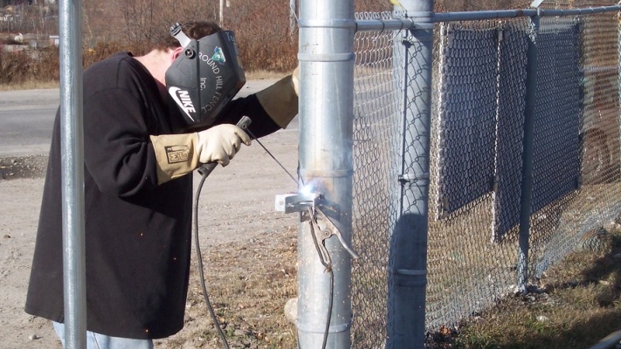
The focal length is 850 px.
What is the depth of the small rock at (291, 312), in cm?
507.8
